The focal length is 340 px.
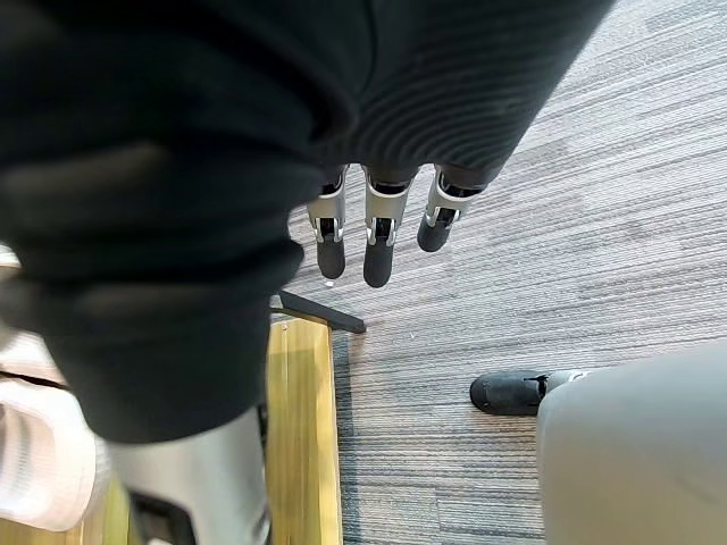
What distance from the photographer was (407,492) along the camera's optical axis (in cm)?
56.1

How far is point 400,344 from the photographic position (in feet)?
2.025

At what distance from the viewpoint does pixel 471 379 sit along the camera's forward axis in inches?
21.71

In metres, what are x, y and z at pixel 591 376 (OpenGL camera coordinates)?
(0.133, -0.051, -0.194)

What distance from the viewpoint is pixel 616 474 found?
0.149 meters

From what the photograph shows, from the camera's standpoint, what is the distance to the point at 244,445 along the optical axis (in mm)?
62

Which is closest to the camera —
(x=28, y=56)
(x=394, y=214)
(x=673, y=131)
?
(x=28, y=56)

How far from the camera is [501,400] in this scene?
19.95 inches

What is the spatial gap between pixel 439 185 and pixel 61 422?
286 mm

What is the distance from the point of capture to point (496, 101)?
6.2 centimetres

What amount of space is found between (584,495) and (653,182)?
20.78 inches

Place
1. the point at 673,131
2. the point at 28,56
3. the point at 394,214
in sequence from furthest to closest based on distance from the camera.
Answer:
the point at 673,131 > the point at 394,214 > the point at 28,56

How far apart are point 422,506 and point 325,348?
29.5cm

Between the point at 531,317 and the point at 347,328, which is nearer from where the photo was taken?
the point at 531,317

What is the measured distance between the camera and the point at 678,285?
456mm

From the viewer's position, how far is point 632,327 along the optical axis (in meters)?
0.471

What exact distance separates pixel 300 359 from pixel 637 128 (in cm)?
63.7

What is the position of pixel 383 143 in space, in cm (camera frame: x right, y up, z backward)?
(0.6, 2.9, -6.9)

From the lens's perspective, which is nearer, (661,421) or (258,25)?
(258,25)

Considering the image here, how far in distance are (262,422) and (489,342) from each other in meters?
0.539

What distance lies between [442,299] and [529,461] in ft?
0.892

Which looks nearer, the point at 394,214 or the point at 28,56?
the point at 28,56

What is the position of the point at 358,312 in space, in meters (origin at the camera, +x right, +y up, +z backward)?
(0.007, -0.052, -0.670)
